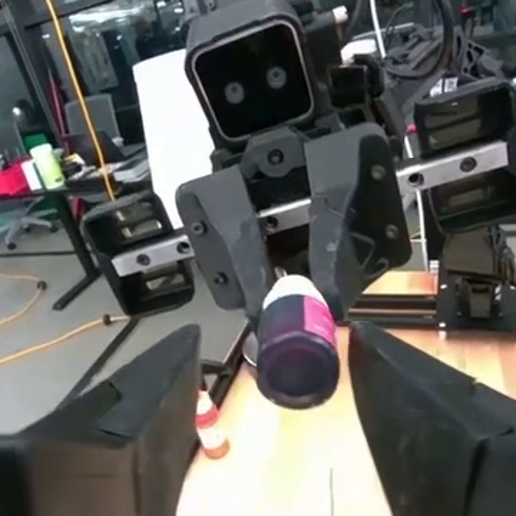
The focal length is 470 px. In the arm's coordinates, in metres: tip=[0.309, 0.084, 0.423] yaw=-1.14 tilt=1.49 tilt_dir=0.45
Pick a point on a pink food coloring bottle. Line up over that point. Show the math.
Pink food coloring bottle: at (294, 344)
Going straight down, the gripper lands at: (280, 343)
Offset right in the image ≈ 0.003 m
Offset up in the image ≈ -0.008 m
Image right, in the arm's axes = (cos(yaw), sin(yaw)) = (cos(-1.14), sin(-1.14)) = (0.418, -0.909)
Image up, in the arm's axes = (-sin(yaw), cos(yaw)) = (0.909, 0.418)
Move = offset right × image right + offset up × image up = 0.003 × (0.418, -0.909) + (-0.008) × (0.909, 0.418) = (-0.006, -0.006) m
Target = tip + move = (0.309, 0.084) + (-0.006, -0.006) = (0.303, 0.078) m
Distance to move = √((-0.006)² + (-0.006)²) = 0.008 m
Already lined up (within 0.02 m)? 0.008 < 0.02, so yes
